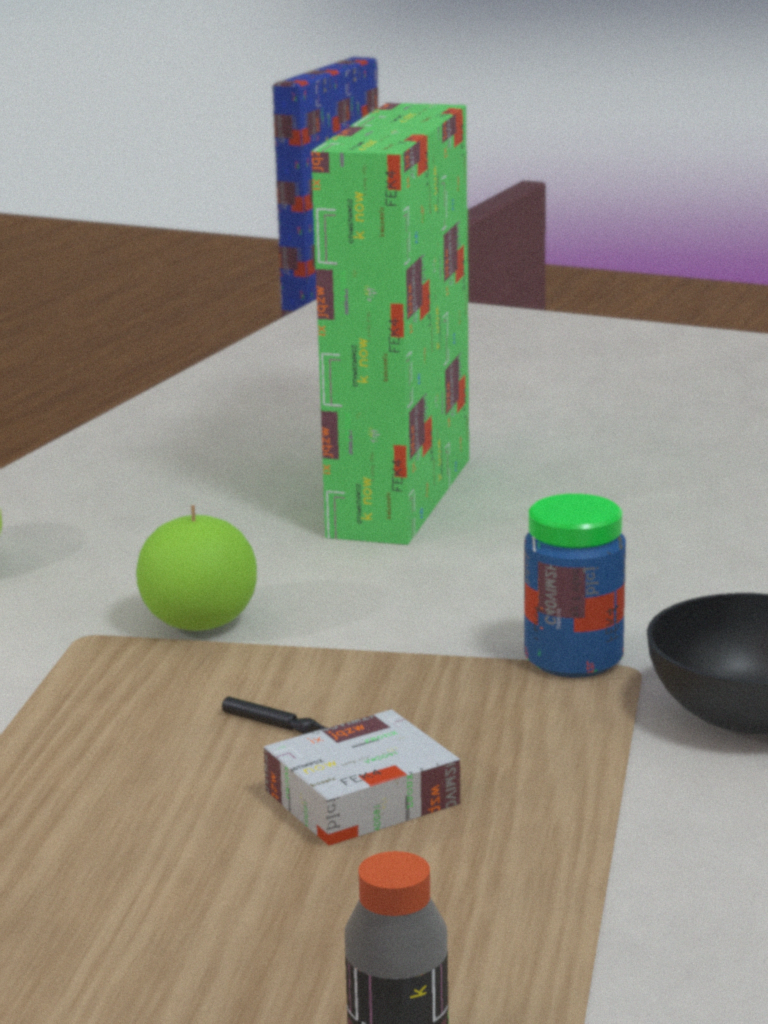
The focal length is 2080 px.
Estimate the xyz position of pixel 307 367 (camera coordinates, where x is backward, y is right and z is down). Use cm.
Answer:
(-186.6, -6.9, -12.9)

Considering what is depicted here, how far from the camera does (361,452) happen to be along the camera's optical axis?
1.447m

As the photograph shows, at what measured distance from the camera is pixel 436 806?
43.50 inches

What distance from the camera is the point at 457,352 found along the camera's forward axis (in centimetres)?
155.8

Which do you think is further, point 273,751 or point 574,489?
point 574,489

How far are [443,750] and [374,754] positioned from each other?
0.121ft

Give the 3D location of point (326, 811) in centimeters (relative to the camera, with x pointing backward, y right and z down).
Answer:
(-106.9, -3.0, 15.4)

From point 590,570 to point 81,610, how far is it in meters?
0.353

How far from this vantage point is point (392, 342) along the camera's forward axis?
4.631 ft

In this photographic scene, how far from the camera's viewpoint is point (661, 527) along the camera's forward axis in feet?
4.869

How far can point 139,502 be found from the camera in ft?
5.104

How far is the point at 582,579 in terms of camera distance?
48.26 inches

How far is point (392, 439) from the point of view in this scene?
1.437 metres

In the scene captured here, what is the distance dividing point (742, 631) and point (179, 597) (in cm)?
34.6

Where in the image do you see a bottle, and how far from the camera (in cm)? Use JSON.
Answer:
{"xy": [396, 945], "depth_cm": 85.9}

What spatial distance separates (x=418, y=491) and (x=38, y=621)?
291mm

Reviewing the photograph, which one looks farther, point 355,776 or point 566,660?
point 566,660

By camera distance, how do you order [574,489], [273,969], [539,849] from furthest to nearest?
[574,489], [539,849], [273,969]
